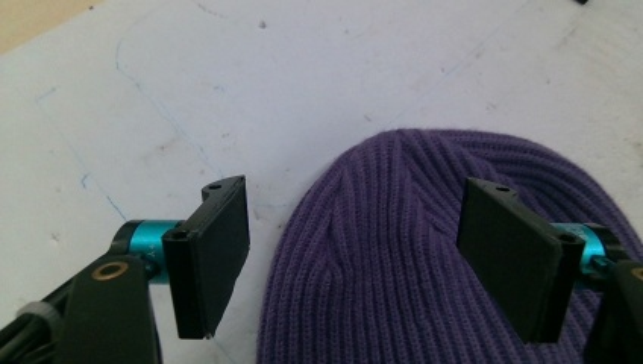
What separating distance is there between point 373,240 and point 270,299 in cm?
5.4

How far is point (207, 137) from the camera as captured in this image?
194mm

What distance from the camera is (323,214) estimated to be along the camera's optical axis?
158 mm

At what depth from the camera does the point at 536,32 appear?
0.750 ft

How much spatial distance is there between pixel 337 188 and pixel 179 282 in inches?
3.93

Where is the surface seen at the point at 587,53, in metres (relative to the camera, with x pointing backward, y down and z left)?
(-0.223, -0.087, -0.183)

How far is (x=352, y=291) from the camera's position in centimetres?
14.7

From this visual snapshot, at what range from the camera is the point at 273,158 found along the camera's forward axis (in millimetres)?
190

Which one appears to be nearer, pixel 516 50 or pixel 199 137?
pixel 199 137

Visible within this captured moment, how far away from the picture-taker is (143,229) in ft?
0.252

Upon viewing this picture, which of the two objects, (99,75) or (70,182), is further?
(99,75)

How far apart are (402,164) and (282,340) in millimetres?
98

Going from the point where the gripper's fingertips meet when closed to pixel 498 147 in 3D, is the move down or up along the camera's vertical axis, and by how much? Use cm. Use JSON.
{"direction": "up", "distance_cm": 2.3}

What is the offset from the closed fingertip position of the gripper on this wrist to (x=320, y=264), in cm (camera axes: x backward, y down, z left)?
(-3.5, 3.1, 1.1)

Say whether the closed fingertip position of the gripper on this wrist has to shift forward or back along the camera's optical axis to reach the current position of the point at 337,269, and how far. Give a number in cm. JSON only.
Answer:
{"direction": "forward", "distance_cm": 3.6}

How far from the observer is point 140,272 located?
0.062 meters

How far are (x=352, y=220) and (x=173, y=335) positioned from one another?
0.101 m

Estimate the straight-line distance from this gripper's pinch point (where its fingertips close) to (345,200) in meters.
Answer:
0.045

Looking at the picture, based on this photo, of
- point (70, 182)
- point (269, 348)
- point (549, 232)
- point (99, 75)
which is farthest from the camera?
point (99, 75)

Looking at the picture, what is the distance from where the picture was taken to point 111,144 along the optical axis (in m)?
0.191

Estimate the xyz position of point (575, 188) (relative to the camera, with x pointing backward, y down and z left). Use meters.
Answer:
(-0.163, 0.004, -0.128)

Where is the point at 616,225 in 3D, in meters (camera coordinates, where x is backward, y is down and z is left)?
(-0.159, 0.022, -0.144)

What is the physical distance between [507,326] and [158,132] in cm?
20.6

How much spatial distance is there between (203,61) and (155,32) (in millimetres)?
43

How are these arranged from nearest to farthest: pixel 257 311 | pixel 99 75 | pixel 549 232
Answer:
1. pixel 549 232
2. pixel 257 311
3. pixel 99 75

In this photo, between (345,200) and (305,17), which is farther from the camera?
(305,17)

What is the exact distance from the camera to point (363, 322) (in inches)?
5.66
